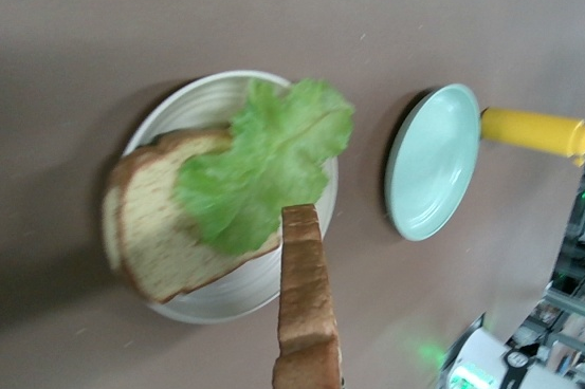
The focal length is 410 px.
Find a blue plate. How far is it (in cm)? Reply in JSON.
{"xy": [434, 152], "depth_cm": 54.8}
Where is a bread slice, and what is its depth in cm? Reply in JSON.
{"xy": [153, 245], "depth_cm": 25.9}
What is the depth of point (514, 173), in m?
0.837
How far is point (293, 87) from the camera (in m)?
0.303
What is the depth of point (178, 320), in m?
0.345
